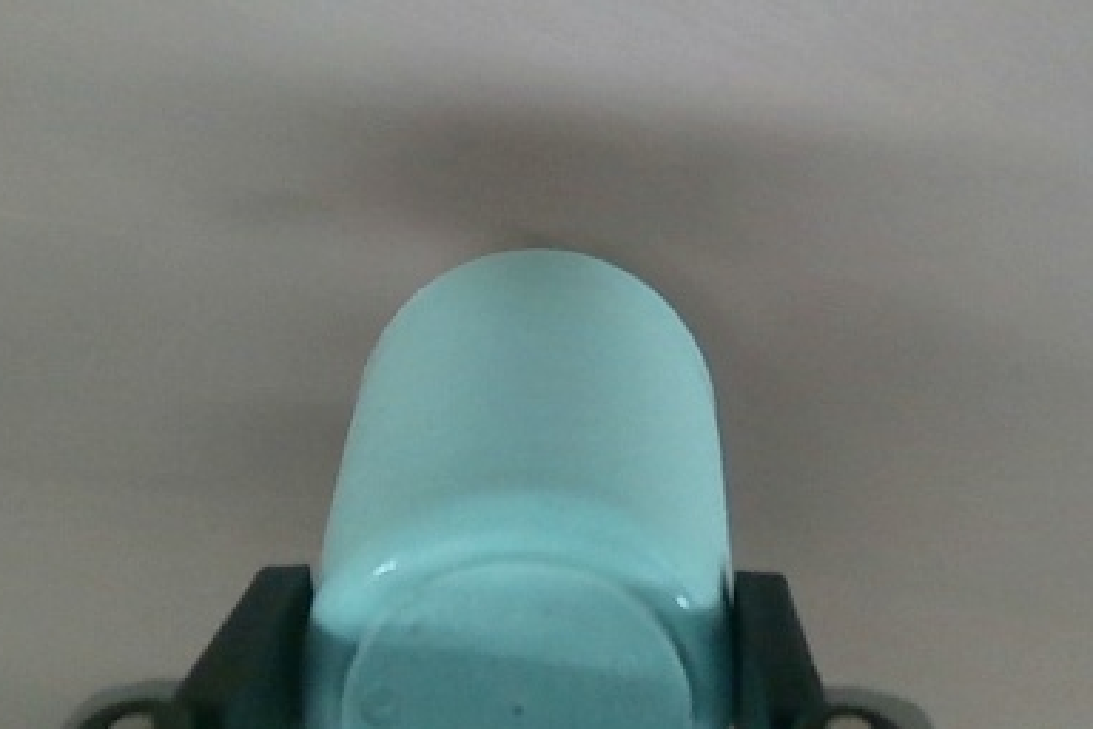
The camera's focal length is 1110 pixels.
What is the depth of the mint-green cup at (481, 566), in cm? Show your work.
True size ≈ 5.2 cm
Edge pixels: (323, 566), (727, 566)
Size in the image = 727 − 323 = 404 px
Depth = focal length × true size / size in the image = 1110 × 5.2 / 404 = 14.3 cm
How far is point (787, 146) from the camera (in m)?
0.26
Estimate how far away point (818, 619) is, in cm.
28.7
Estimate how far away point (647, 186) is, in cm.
26.4
